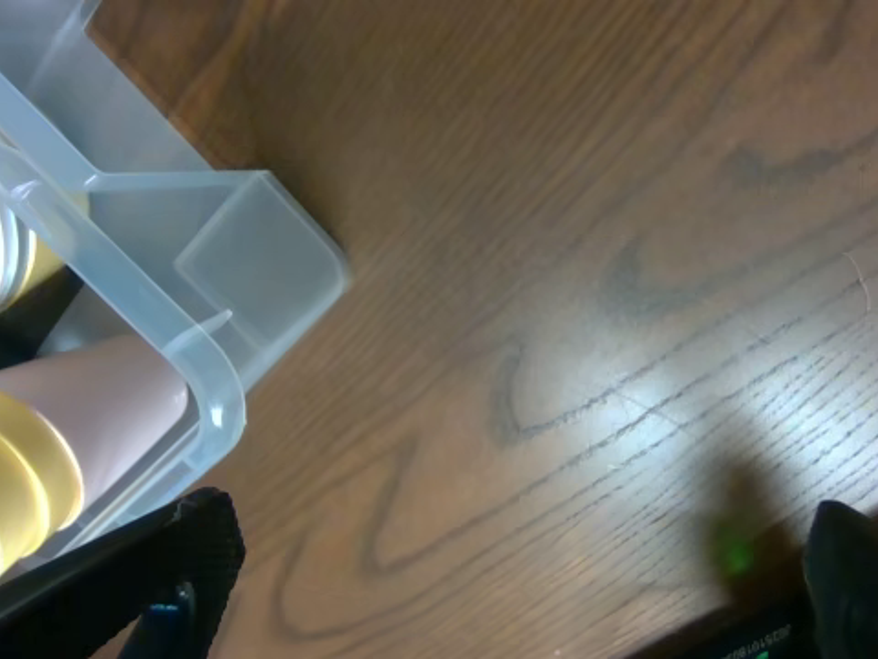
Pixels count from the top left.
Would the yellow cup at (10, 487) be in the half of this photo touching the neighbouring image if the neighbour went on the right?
no
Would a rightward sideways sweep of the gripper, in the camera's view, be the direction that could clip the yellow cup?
no
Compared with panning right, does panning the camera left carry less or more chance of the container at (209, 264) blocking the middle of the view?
more
